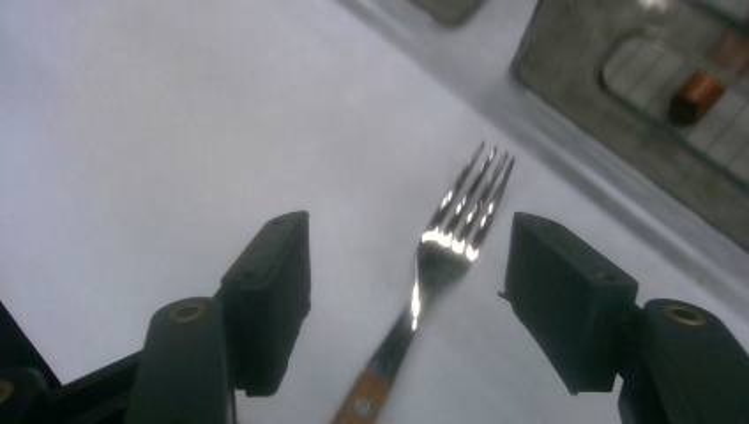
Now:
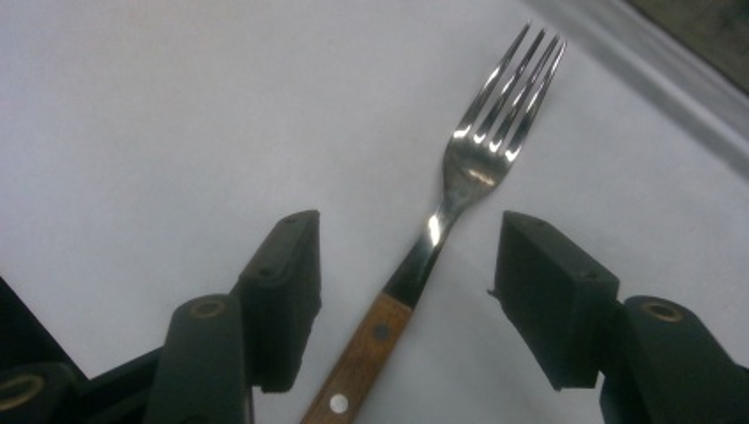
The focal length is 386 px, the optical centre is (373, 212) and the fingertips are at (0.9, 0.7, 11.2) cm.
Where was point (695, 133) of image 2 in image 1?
[632, 228]
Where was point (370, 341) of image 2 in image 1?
[354, 413]
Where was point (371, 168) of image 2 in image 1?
[357, 259]
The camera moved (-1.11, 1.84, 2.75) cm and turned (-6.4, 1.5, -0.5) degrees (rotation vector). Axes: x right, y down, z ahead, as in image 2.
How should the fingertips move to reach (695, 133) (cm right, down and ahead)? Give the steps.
In image 1: (632, 228)
Lens distortion: small
With the camera's turn undone = (632, 228) rotated by (6.4, -1.5, 0.5) degrees = (618, 187)
Disparity in x = 618 - 695 = -77 px
Pixels from centre = 618 - 373 = 245 px
Depth = (focal length * move right - pixels from centre * move ahead) / disparity = (386 * (-1.11) - 245 * 2.75) / (-77) = (-428.46 - 673.75) / (-77) = -1102.21 / (-77) = 14.3 cm
Right of the camera ≈ 12.1 cm
Down from the camera ≈ -3.0 cm
From the fingertips = (right, down, depth) - fingertips = (12.1, -3.0, 14.3) - (0.9, 0.7, 11.2) = (11.2, -3.7, 3.1) cm
Would the fingertips close on that exact spot? no
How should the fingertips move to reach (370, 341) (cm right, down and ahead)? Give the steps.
In image 1: (354, 413)
Lens distortion: small
With the camera's turn undone = (354, 413) rotated by (6.4, -1.5, 0.5) degrees = (344, 361)
Disparity in x = 344 - 370 = -26 px
Pixels from centre = 344 - 373 = -29 px
Depth = (focal length * move right - pixels from centre * move ahead) / disparity = (386 * (-1.11) - (-29) * 2.75) / (-26) = (-428.46 - (-79.75)) / (-26) = -348.71 / (-26) = 13.4 cm
Right of the camera = (x - centre x) * depth / focal length = (370 - 373) * 13.4 / 386 = -0.1 cm
Down from the camera = (y - centre y) * depth / focal length = (341 - 212) * 13.4 / 386 = 4.5 cm
From the fingertips = (right, down, depth) - fingertips = (-0.1, 4.5, 13.4) - (0.9, 0.7, 11.2) = (-1.0, 3.8, 2.2) cm
Would the fingertips close on that exact spot? no
